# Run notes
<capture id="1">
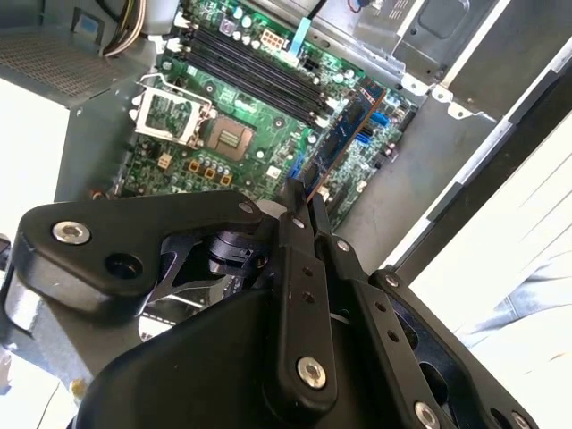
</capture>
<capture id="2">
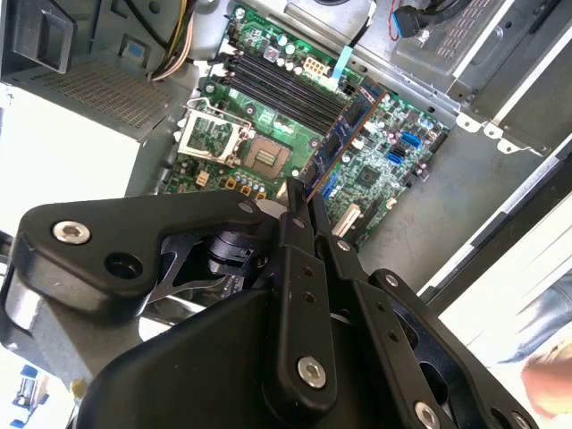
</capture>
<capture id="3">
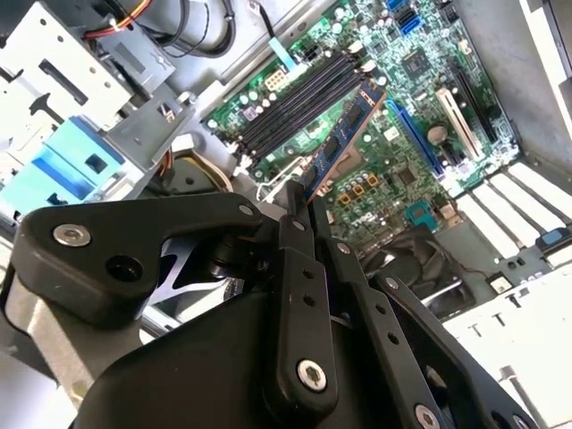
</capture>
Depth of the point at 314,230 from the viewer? 12.9 cm
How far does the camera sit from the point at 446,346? 9.4 cm
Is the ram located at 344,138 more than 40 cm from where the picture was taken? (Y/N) N
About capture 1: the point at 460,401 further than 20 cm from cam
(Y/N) N
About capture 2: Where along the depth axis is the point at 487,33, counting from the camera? 20.2 cm
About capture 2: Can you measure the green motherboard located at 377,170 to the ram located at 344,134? 25.2 cm
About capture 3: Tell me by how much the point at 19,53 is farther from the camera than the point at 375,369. 12.0 cm
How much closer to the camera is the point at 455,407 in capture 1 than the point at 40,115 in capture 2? 12.9 cm
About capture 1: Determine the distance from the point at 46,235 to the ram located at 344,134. 11.2 cm
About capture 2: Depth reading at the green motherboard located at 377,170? 38.8 cm
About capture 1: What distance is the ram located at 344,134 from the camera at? 14.6 cm
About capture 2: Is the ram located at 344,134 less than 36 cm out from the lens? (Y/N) Y
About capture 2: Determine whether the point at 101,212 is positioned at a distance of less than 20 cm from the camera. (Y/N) Y
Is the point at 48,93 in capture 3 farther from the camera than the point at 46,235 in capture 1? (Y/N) Y
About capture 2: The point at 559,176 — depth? 22.3 cm
